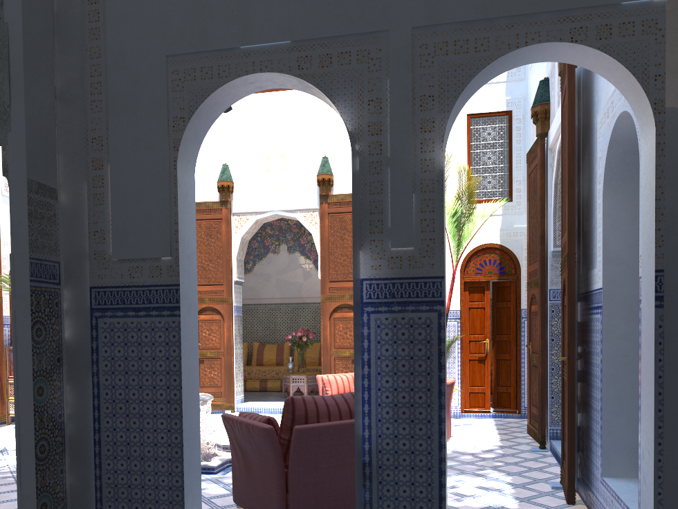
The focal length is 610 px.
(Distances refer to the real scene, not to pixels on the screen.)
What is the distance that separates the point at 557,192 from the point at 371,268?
3.06m

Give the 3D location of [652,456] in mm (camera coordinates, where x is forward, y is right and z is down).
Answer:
(1859, 999, 639)

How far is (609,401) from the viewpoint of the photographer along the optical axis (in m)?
2.90

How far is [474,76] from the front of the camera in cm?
225

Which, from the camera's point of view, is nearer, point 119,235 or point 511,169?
point 119,235

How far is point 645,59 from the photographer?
84.2 inches

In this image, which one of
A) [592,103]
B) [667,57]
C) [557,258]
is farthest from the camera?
[667,57]

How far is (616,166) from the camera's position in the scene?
298 cm

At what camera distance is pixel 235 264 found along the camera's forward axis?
23.9ft

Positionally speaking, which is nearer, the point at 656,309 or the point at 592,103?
the point at 656,309

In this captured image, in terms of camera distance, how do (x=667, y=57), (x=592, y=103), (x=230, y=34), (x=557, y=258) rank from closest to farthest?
1. (x=230, y=34)
2. (x=592, y=103)
3. (x=557, y=258)
4. (x=667, y=57)

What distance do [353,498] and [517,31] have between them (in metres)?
2.20

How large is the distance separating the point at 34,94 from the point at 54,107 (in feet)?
0.38

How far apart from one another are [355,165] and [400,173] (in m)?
0.16

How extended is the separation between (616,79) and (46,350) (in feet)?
7.53

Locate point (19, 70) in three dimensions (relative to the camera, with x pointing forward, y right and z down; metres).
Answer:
(2.31, -1.15, -0.65)

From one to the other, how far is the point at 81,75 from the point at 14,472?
10.0 feet

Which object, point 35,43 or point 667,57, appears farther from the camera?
point 667,57

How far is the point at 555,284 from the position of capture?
4.82 meters

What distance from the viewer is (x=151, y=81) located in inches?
98.7

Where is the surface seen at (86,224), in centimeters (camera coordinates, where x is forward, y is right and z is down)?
(253, -103, -12)

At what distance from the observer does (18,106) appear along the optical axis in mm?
2294

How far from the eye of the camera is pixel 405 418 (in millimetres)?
2158
